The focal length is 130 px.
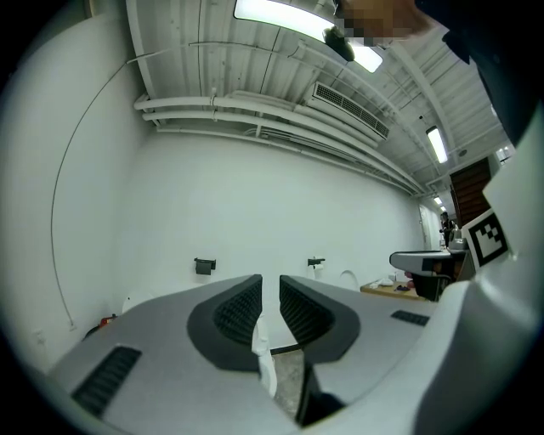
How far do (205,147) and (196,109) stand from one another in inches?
18.49

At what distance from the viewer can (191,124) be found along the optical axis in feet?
4.478

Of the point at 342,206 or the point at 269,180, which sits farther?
the point at 342,206

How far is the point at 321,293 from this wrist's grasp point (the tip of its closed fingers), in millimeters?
45

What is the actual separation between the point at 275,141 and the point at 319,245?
4.654 ft

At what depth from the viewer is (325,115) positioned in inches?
46.64

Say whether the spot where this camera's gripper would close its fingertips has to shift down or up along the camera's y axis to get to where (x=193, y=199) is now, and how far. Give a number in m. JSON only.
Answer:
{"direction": "up", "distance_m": 0.218}

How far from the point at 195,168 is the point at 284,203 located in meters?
1.084

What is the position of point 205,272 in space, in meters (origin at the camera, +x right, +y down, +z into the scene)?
(-0.556, 0.487, 0.965)

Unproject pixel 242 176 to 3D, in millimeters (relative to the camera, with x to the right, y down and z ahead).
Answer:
(-313, -441, 1381)

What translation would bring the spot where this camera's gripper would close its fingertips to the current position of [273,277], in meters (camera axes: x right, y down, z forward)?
(0.019, 0.568, 1.087)

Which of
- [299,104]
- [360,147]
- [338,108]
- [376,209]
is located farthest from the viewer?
[376,209]

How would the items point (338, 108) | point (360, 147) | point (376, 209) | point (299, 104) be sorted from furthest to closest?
point (376, 209) > point (360, 147) > point (299, 104) > point (338, 108)

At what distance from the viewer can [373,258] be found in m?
1.628

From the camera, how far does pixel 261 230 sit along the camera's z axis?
1285 millimetres

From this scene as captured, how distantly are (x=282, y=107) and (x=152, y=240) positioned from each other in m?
1.953

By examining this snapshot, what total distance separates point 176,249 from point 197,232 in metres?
0.265

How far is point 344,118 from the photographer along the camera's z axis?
1202 millimetres

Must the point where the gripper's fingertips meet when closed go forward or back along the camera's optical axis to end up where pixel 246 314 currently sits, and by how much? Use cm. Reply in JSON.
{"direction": "back", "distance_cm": 3.2}

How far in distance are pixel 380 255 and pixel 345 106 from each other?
224.2 centimetres

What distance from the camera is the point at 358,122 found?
47.66 inches

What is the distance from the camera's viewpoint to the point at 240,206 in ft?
4.229

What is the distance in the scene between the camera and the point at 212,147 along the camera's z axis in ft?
4.510

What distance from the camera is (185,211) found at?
112.7 cm

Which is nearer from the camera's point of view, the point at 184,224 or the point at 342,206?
the point at 184,224

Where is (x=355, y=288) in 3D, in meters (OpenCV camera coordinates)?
(0.972, 0.837, 1.179)

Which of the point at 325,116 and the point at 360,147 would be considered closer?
the point at 325,116
